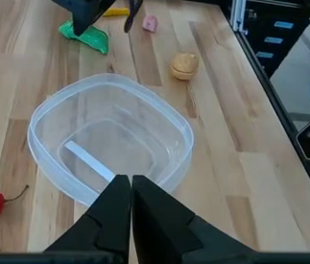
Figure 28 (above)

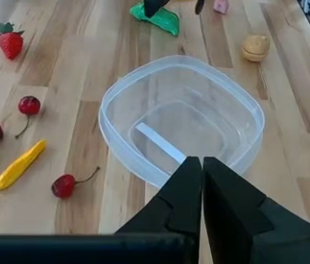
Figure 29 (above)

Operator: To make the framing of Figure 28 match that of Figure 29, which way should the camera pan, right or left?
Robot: Left
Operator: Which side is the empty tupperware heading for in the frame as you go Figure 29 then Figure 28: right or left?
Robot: Left
